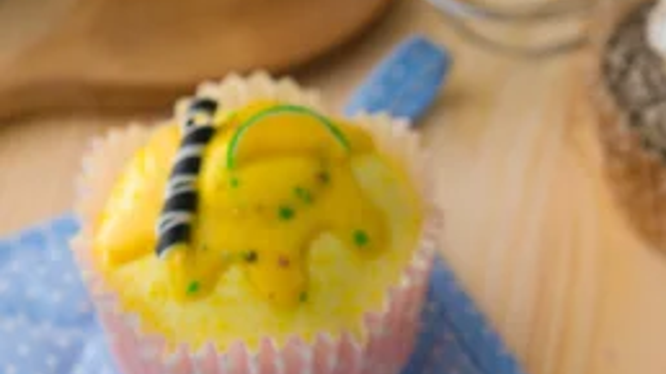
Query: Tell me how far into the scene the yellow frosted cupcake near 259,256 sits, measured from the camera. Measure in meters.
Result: 0.640m.
